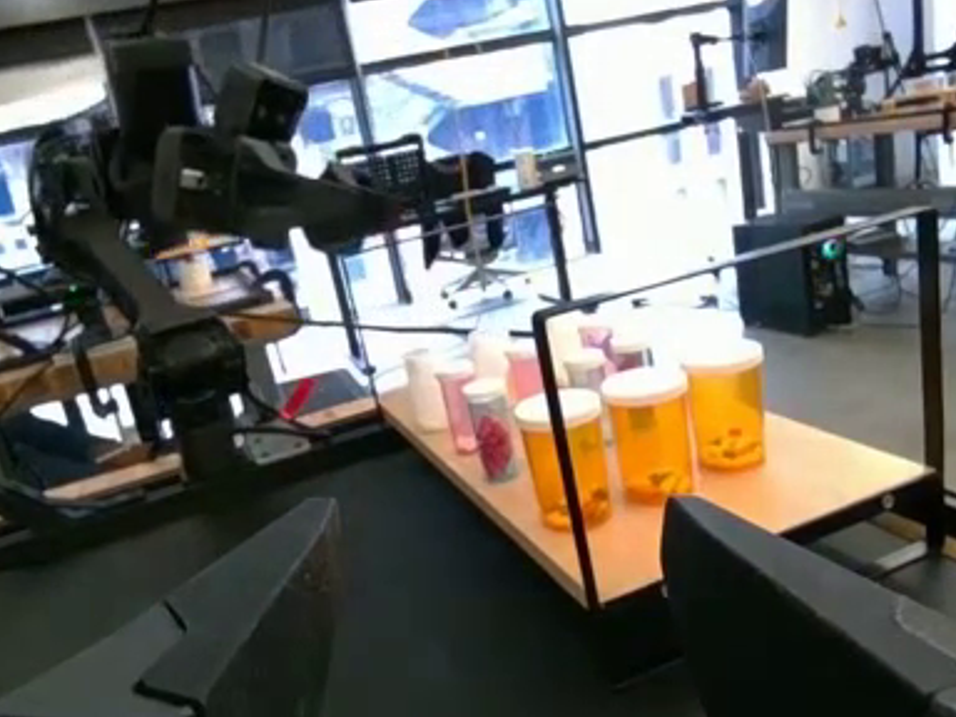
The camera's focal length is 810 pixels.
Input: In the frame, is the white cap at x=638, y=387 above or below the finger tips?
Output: above
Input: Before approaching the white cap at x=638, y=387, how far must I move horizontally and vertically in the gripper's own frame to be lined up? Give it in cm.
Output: right by 9.2, down by 8.9
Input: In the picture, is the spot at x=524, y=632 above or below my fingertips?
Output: below
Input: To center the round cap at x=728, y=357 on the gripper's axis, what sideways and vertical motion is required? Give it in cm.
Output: right by 14.4, down by 7.7
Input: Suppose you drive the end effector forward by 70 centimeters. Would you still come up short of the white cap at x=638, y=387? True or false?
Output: false
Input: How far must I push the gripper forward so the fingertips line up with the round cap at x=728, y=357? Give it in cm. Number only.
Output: 32.7
